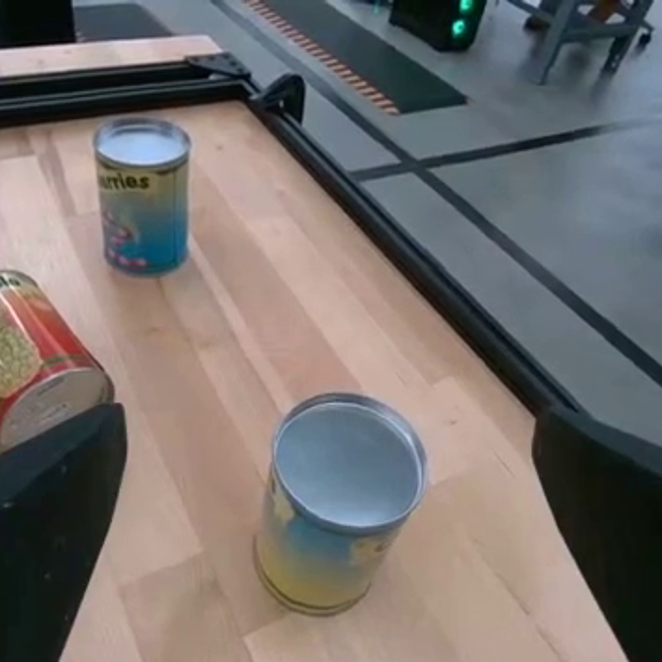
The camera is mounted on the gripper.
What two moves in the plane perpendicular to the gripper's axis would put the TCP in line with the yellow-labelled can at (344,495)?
17 millimetres right and 97 millimetres down
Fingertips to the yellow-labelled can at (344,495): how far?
153 millimetres
